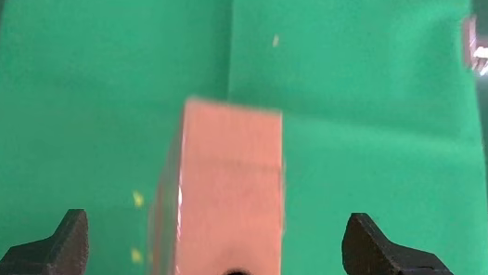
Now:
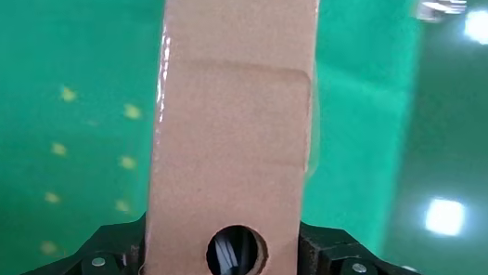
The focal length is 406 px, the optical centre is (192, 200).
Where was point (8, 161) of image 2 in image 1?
[82, 272]
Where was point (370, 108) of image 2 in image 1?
[445, 164]
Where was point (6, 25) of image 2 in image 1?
[71, 138]
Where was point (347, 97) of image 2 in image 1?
[418, 157]
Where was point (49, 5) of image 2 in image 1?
[109, 113]
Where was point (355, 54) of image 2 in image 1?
[417, 113]
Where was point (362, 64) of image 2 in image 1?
[426, 122]
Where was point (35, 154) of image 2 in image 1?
[109, 262]
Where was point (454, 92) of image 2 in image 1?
out of view
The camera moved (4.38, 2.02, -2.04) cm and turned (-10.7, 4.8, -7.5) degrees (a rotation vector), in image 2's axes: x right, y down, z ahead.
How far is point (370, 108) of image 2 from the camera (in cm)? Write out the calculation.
Same point in image 1: (445, 164)
Lens distortion: small
Corrected for the turn = (445, 164) rotated by (10.7, -4.8, 7.5) degrees = (413, 120)
Parallax in x = 413 − 370 = 43 px
Pixels from centre = 413 − 192 = 221 px
Depth = (focal length × move right − pixels from centre × move ahead) / parallax = (406 × 4.38 − 221 × (-2.04)) / 43 = (1778.28 − (-450.84)) / 43 = 2229.12 / 43 = 51.8 cm
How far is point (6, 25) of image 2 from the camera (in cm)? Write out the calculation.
Same point in image 1: (71, 138)
Lens distortion: small
Corrected for the turn = (71, 138) rotated by (10.7, -4.8, 7.5) degrees = (41, 35)
Parallax in x = 41 − 6 = 35 px
Pixels from centre = 41 − 192 = -151 px
Depth = (focal length × move right − pixels from centre × move ahead) / parallax = (406 × 4.38 − (-151) × (-2.04)) / 35 = (1778.28 − 308.04) / 35 = 1470.24 / 35 = 42.0 cm
